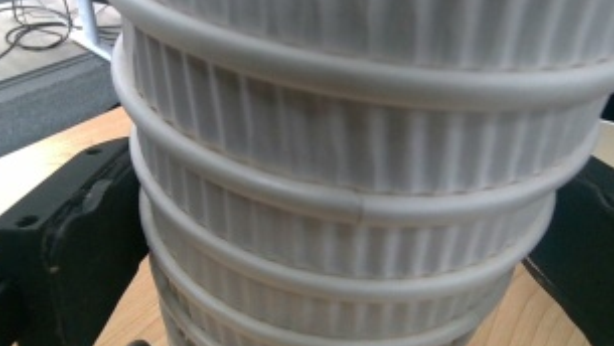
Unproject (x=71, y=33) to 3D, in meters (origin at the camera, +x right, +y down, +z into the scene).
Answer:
(-1.033, -0.614, 1.868)

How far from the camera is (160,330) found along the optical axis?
0.246m

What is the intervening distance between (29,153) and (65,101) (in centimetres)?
135.6

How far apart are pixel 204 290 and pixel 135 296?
0.220 metres

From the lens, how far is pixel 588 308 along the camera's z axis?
2.99 inches

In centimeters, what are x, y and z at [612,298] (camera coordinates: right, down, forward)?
(4.9, 2.0, 7.1)

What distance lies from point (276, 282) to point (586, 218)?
0.055 metres

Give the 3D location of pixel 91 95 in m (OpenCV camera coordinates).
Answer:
(-0.787, -0.283, 1.565)

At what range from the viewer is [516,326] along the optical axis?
0.275 metres

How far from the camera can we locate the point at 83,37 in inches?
72.83

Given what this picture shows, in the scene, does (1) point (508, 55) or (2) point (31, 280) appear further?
(2) point (31, 280)

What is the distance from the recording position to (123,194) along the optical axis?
82 mm

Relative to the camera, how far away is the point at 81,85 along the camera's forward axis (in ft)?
5.281

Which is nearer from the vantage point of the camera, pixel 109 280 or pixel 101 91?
pixel 109 280

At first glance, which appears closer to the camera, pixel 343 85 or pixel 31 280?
pixel 343 85

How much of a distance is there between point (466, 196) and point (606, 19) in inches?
0.85

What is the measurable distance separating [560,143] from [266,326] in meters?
0.046

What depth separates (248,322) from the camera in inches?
2.57

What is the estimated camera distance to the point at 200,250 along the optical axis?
63mm

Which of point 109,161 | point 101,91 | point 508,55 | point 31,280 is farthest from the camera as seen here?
point 101,91

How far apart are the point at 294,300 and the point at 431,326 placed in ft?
0.072

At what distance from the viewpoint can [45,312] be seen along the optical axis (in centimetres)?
6.5

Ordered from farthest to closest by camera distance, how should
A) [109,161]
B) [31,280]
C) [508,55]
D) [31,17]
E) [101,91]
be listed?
[31,17] > [101,91] > [109,161] > [31,280] > [508,55]
